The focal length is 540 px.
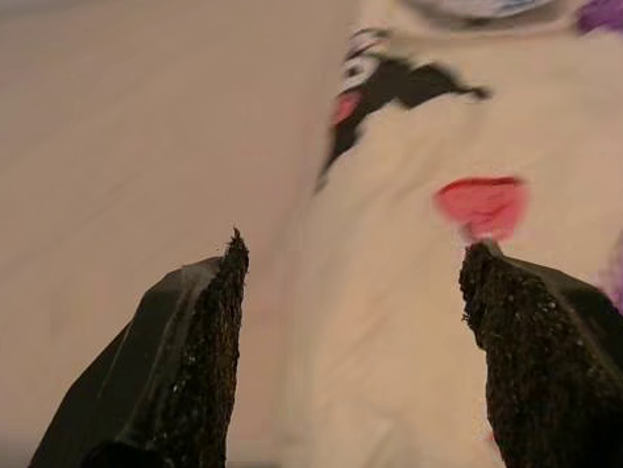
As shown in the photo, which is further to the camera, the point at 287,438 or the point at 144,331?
the point at 287,438

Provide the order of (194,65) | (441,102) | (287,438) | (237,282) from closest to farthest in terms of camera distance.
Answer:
(237,282) < (287,438) < (441,102) < (194,65)

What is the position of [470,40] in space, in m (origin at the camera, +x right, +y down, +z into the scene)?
(0.174, -0.211, 0.583)

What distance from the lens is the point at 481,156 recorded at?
46.1 cm

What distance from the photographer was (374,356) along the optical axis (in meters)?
0.368

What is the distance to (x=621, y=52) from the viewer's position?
1.648 ft

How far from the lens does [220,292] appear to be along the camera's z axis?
8.7cm

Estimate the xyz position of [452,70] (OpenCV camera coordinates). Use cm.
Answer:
(14.6, -16.9, 55.4)

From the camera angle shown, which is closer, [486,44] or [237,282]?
[237,282]

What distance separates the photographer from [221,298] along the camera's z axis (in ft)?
0.286

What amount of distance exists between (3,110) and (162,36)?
0.291 meters

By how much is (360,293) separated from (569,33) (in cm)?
36.2

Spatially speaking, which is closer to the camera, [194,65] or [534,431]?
[534,431]

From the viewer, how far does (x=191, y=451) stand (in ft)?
0.222

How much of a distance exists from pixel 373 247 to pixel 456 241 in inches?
2.52

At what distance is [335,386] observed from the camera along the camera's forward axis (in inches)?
14.30

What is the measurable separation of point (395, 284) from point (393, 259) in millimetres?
24

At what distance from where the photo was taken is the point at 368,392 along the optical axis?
0.355 meters

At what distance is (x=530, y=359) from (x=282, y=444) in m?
0.327

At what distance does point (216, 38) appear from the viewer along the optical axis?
839mm

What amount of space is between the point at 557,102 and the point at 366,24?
11.83 inches

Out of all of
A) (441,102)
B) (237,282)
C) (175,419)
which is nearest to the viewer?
(175,419)

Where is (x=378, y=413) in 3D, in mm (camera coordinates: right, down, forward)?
(43, 114, 345)
